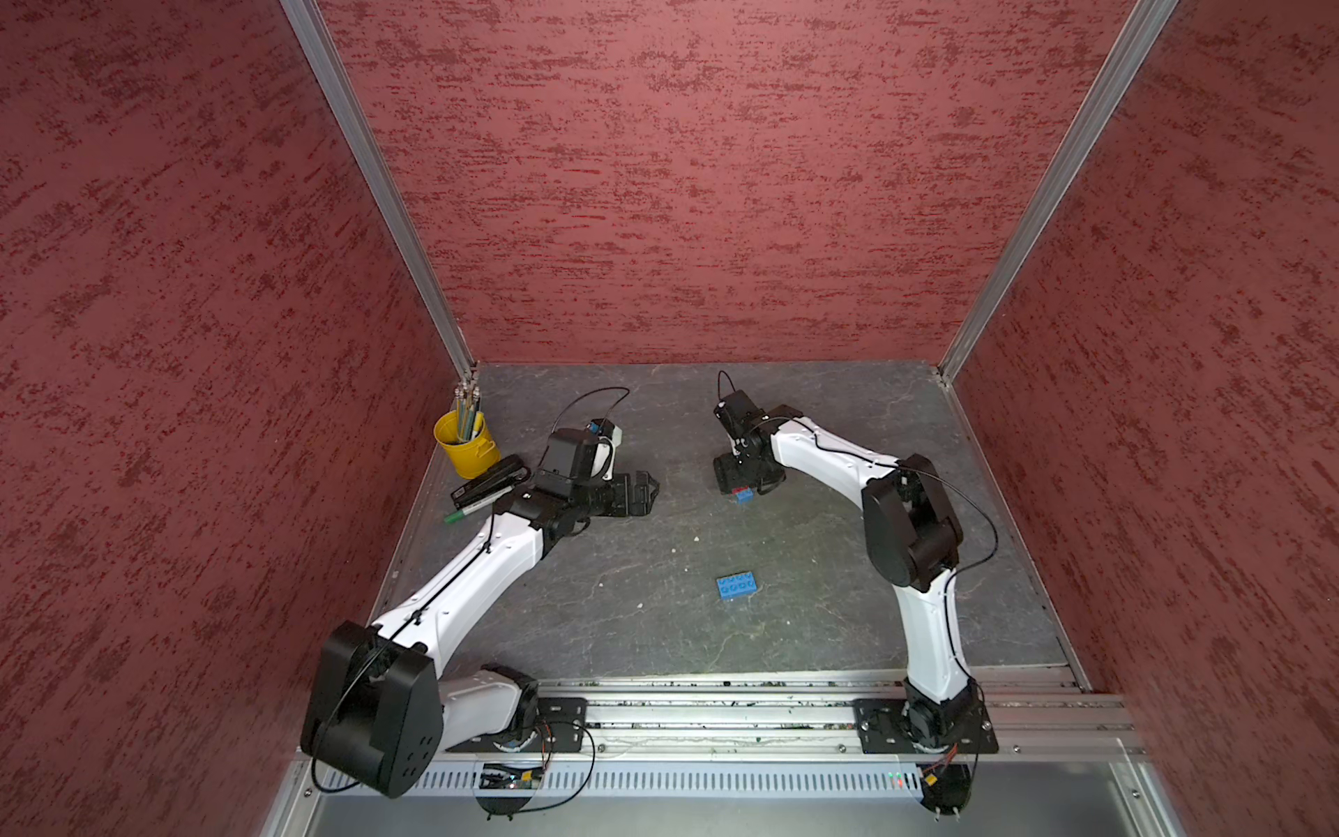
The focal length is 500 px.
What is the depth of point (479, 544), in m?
0.532
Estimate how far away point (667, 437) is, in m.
1.111
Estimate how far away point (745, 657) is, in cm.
82.0
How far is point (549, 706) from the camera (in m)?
0.764
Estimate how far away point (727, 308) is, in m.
1.128
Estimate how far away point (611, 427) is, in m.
0.784
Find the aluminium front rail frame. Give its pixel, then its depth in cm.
(666, 755), 73.6 cm
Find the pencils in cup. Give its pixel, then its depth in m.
(469, 414), 0.955 m
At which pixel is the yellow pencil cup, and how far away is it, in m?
(471, 458), 0.982 m
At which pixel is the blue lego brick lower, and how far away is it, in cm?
(740, 584), 88.1 cm
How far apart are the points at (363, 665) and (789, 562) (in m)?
0.677
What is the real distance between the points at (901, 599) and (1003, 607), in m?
0.408
